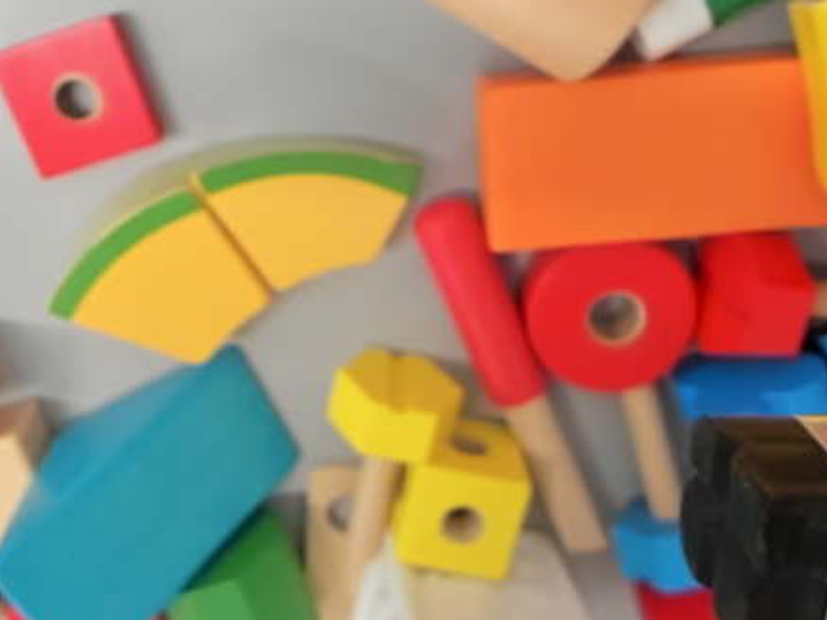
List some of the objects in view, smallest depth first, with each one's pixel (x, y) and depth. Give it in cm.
1. red square block: [757, 293], 25.0 cm
2. yellow curved block: [166, 278], 25.4 cm
3. yellow curved block: [297, 217], 25.7 cm
4. yellow curved block: [384, 404], 25.9 cm
5. yellow cube with holes: [462, 510], 28.0 cm
6. wooden cylinder: [658, 470], 28.2 cm

